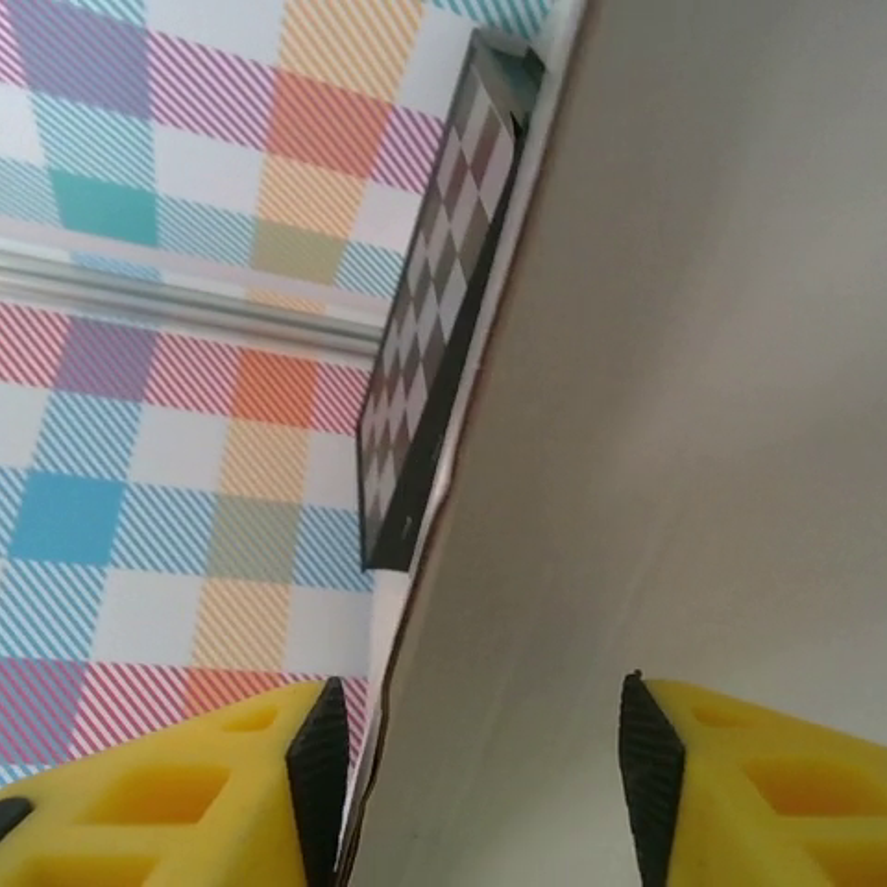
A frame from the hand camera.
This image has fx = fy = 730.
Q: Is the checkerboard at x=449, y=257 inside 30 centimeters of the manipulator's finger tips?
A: no
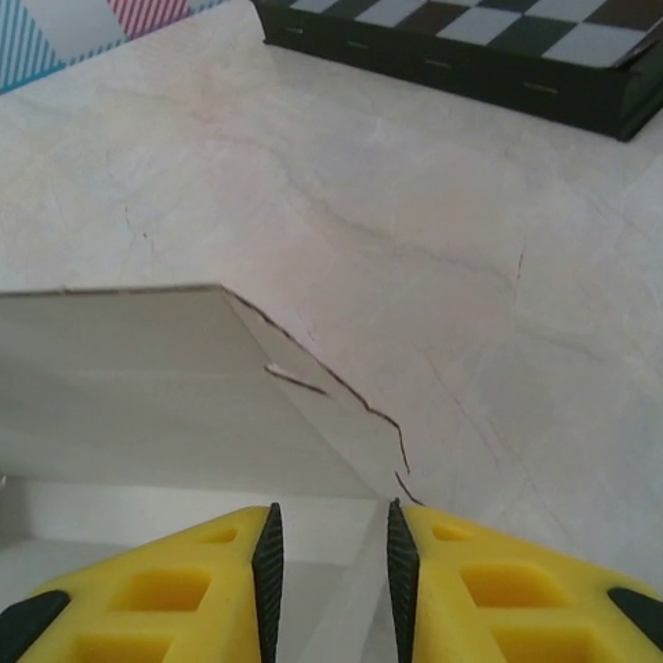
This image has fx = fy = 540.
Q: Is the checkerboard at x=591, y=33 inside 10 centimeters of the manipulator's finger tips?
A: no
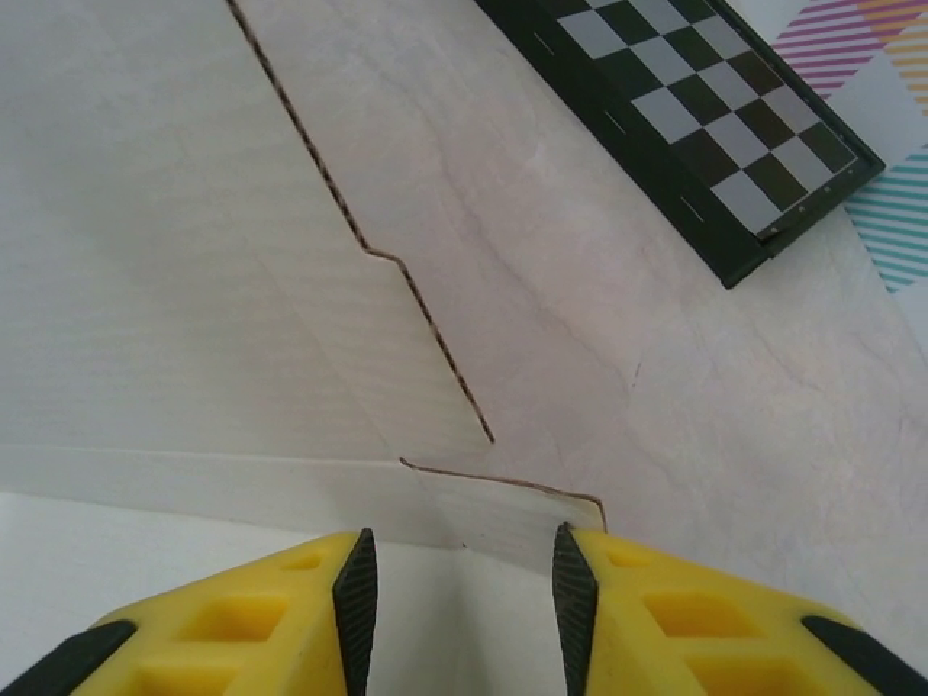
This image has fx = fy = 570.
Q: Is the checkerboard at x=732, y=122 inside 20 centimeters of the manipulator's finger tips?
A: no
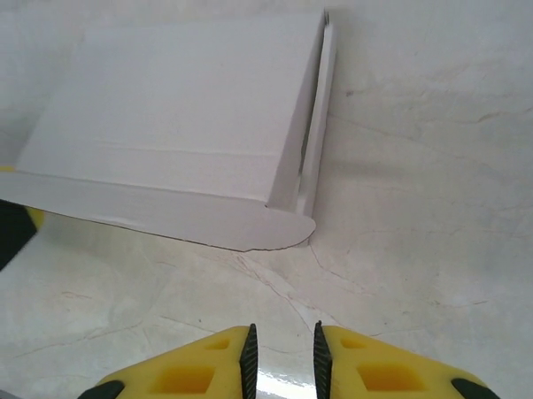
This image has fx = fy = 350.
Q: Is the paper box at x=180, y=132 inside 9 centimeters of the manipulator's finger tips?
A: no
